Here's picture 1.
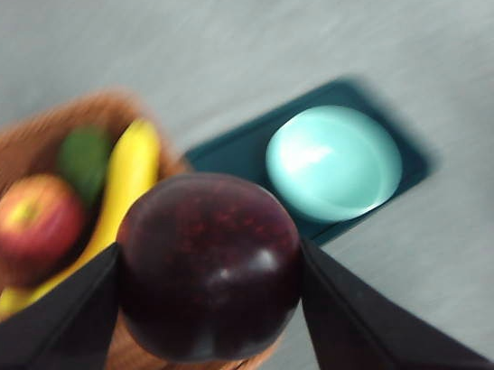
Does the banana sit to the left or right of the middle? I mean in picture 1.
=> left
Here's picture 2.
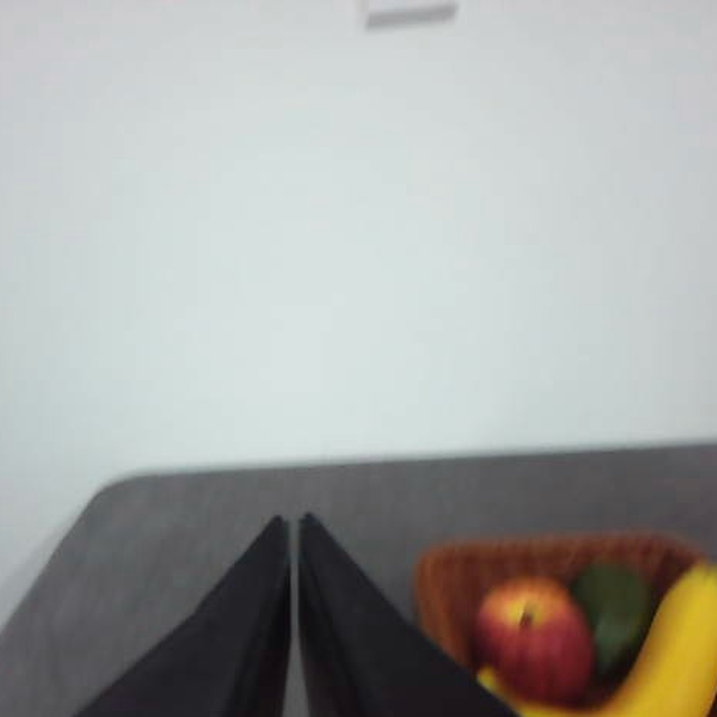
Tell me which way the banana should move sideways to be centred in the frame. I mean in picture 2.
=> left
